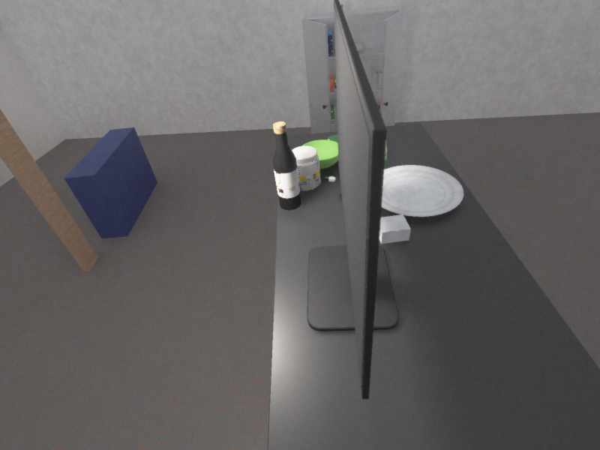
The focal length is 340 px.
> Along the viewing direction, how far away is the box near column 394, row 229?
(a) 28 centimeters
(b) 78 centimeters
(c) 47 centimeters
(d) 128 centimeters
(b)
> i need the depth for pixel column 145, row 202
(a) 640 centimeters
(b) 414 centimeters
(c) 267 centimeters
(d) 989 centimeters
(c)
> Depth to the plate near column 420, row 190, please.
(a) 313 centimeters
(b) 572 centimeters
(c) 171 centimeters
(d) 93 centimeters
(d)
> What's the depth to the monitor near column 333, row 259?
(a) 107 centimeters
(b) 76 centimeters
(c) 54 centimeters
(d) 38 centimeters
(b)
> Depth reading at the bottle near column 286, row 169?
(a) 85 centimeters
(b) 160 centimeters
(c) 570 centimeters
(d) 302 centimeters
(a)
